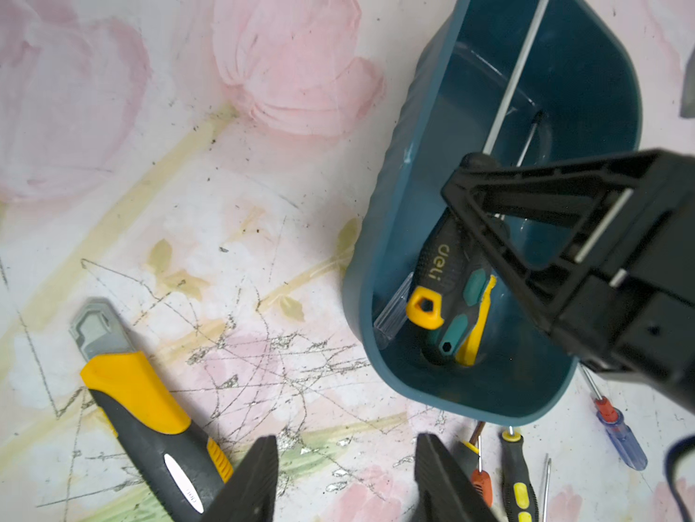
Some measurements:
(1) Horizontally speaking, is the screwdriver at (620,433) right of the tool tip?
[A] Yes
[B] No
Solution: A
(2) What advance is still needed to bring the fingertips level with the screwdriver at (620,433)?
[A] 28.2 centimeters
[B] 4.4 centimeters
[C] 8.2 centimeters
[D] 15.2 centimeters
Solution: D
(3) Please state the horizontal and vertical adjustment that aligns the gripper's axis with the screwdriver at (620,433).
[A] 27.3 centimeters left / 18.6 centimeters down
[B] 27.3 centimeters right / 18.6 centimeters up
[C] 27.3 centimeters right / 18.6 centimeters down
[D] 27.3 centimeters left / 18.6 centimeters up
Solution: C
